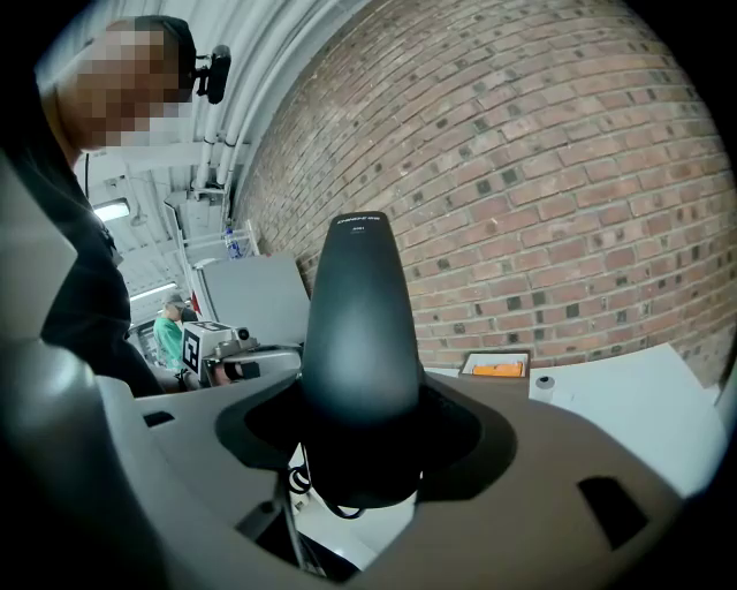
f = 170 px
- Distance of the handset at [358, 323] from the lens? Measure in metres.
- Looks like 0.096 metres.
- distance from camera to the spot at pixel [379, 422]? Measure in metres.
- Looks like 0.078 metres.
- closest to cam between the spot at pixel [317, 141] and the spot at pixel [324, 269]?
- I'd say the spot at pixel [324, 269].
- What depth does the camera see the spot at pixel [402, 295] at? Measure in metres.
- 0.105 metres from the camera.
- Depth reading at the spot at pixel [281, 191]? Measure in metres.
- 1.033 metres, roughly.
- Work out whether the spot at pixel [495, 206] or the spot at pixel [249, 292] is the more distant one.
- The spot at pixel [249, 292] is further.
